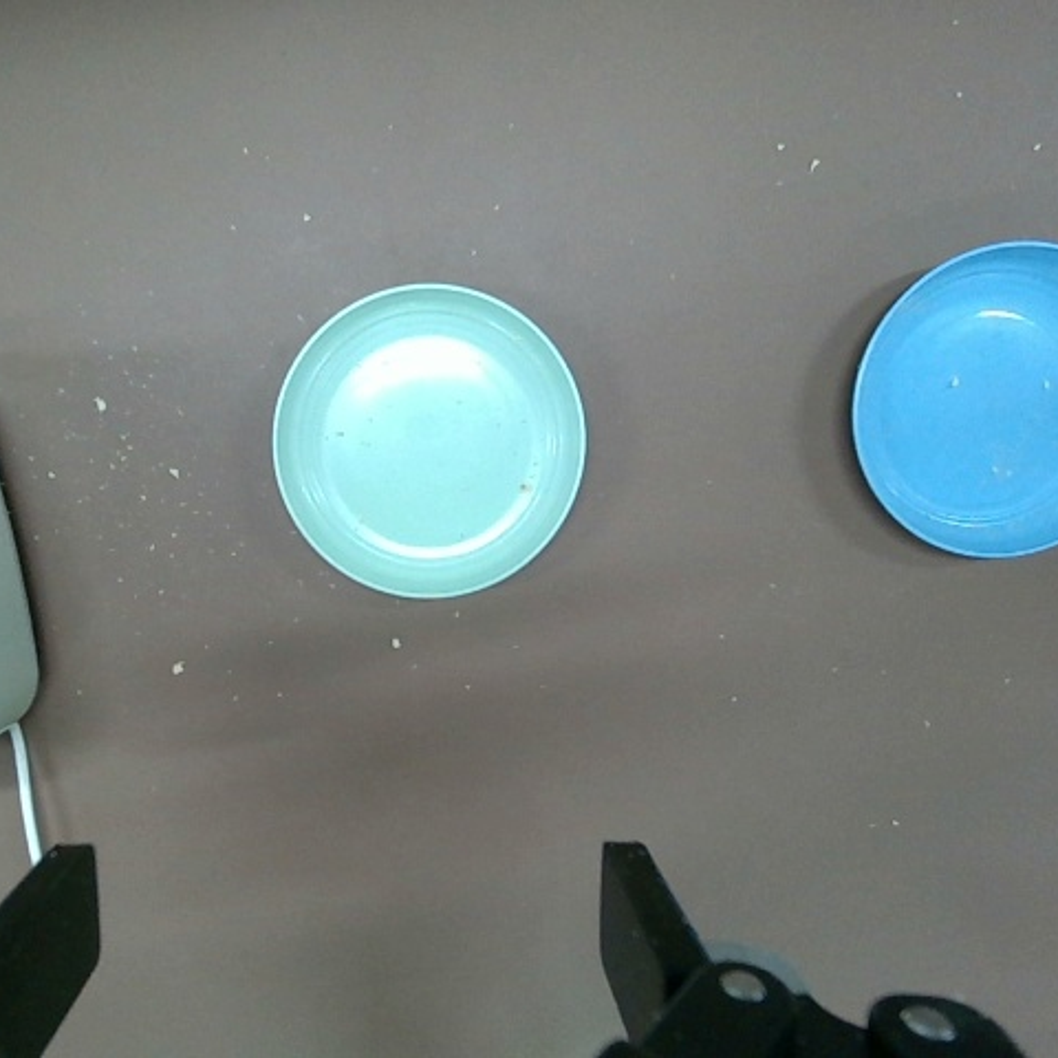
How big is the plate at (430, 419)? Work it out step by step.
Physical span ≈ 19.7 cm
Edge pixels: (429, 285), (429, 596)
Span in pixels = 596 - 285 = 311 px
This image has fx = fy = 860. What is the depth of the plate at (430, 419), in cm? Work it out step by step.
Distance from the camera = focal length × physical span / span in pixels = 860 × 19.7 / 311 = 54.5 cm
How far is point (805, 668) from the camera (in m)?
0.58
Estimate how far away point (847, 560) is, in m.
0.57
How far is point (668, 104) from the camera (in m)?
0.53
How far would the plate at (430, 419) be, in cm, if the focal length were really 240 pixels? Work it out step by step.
Distance from the camera = focal length × physical span / span in pixels = 240 × 19.7 / 311 = 15.2 cm
